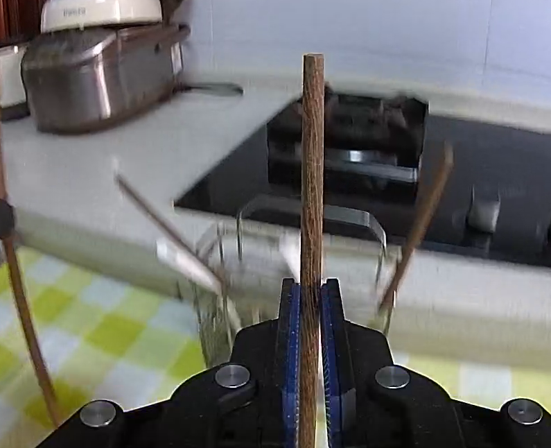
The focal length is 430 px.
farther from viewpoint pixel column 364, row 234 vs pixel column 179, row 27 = Pixel column 179, row 27.
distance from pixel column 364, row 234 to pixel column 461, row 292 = 4.6 inches.
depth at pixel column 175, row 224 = 18.4 inches.
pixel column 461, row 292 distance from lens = 14.2 inches.
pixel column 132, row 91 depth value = 29.0 inches.
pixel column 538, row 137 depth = 26.3 inches.
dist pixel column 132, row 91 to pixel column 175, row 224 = 15.5 inches.
